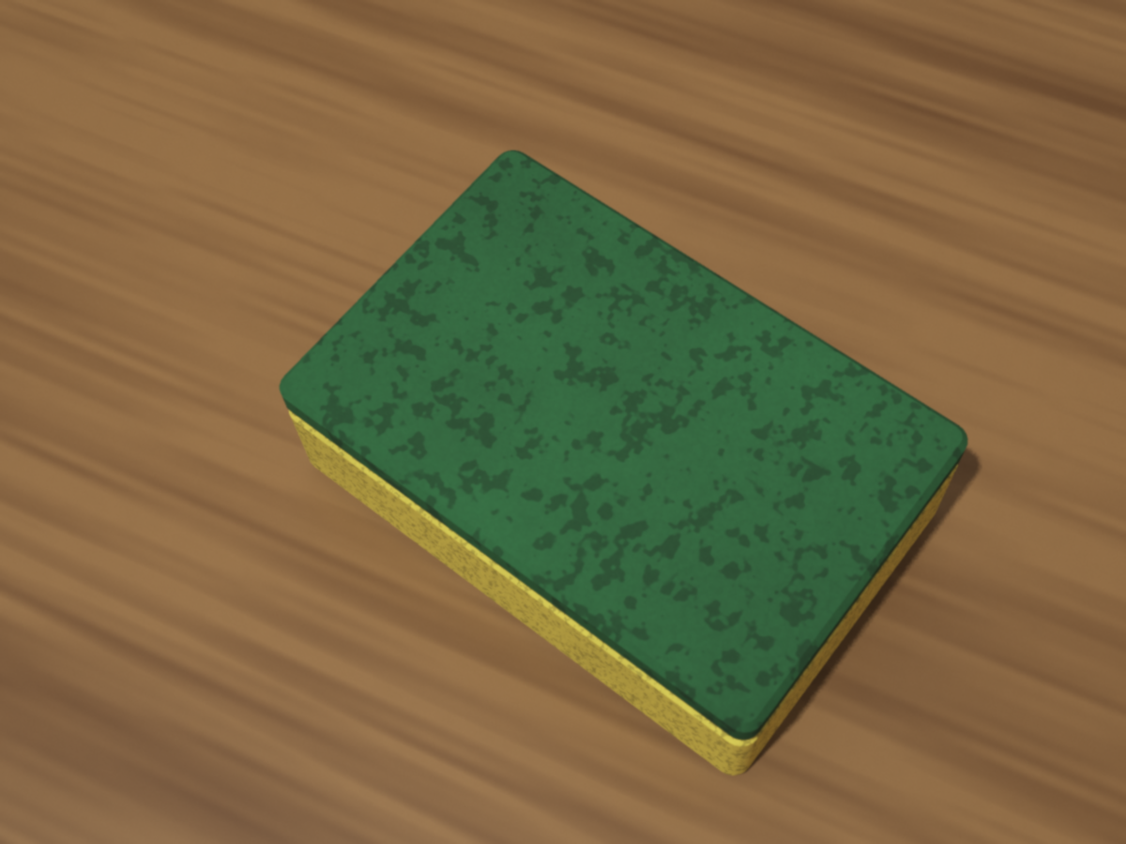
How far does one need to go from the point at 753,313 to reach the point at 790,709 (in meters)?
0.06

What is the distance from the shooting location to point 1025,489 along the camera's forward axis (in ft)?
0.78

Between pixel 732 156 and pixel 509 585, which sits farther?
pixel 732 156

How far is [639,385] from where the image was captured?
217 millimetres

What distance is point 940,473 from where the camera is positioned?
0.21m

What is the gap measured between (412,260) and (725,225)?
61mm

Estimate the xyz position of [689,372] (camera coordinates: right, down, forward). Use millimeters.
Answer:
(18, -7, 218)

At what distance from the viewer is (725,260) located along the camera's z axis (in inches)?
10.14

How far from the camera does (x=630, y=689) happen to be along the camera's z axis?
0.21 meters

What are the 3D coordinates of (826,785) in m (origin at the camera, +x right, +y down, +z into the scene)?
(0.038, 0.053, 0.216)

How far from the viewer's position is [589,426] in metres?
0.21

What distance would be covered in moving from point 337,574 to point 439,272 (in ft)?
0.16

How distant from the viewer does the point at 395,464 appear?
213 mm

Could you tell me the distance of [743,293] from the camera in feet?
0.73

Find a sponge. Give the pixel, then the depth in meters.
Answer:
(624, 452), 0.213 meters

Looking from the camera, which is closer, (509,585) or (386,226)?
(509,585)

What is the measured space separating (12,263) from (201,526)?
0.06m

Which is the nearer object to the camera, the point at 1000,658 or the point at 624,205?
the point at 1000,658
